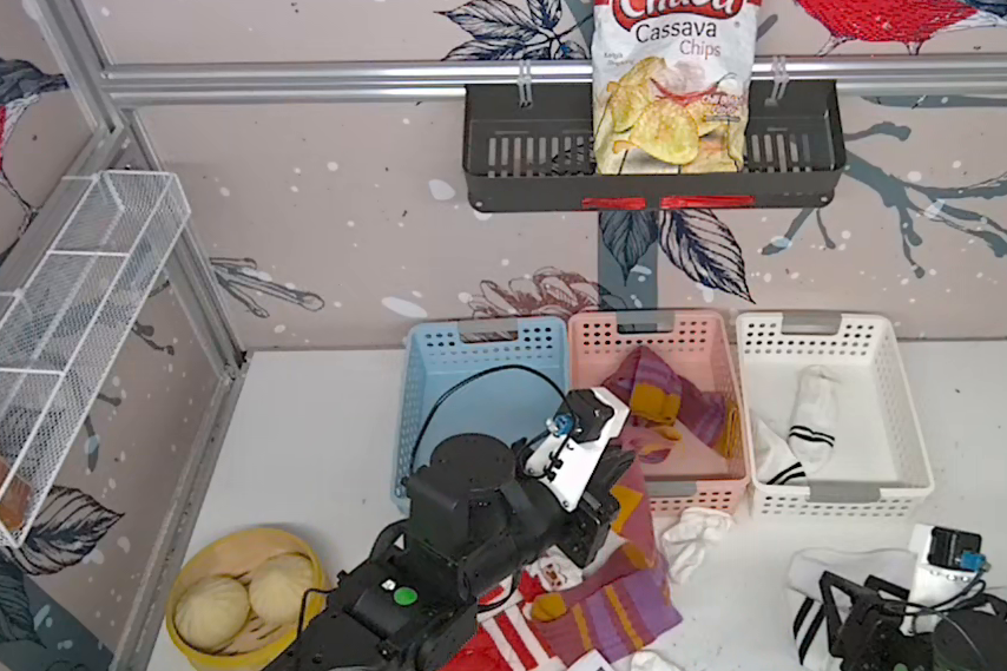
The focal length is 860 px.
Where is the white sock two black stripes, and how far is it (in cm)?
(814, 431), 110.3 cm
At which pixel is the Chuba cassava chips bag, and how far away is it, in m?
(678, 6), 0.863 m
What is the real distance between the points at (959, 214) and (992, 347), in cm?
20.6
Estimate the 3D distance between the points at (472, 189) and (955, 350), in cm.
72.2
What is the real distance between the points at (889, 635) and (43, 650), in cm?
82.4
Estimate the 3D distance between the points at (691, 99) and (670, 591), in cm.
52.6
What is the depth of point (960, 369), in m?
1.22
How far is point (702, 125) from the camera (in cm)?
88.2
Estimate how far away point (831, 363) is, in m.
1.20
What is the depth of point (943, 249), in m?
1.18
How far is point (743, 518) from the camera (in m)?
1.04
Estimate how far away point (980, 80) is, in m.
0.95
